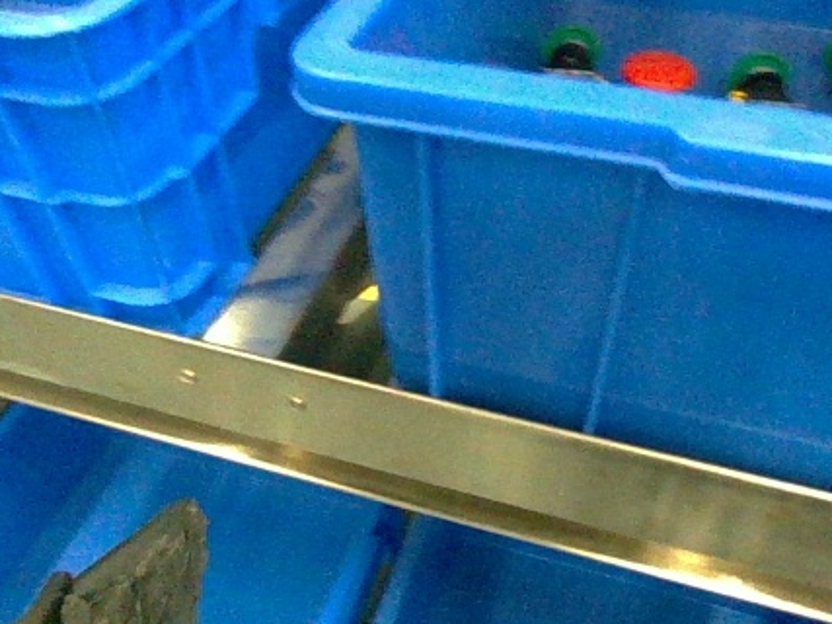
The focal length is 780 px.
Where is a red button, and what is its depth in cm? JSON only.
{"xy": [655, 71], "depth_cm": 50.3}
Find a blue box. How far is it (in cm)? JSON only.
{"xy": [817, 297], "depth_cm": 23.2}
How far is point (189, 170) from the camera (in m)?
0.336
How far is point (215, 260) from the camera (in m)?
0.373
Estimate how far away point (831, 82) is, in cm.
53.1
